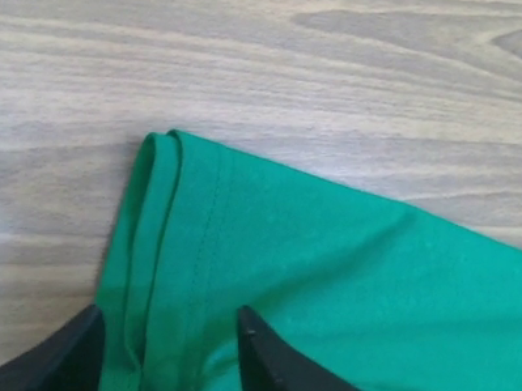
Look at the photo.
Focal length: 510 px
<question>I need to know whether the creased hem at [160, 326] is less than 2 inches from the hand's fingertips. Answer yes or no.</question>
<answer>yes</answer>
